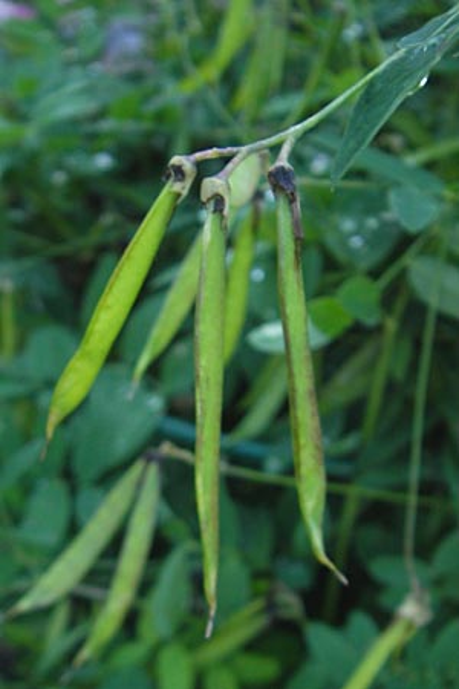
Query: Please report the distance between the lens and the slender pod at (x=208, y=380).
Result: About 0.25 meters
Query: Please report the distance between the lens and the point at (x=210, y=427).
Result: About 0.25 meters
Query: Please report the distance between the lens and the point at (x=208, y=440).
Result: About 0.25 meters
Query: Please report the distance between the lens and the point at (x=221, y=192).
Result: About 0.24 meters
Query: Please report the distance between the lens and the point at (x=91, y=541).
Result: About 0.36 meters
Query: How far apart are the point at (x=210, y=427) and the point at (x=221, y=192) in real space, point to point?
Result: About 0.03 meters
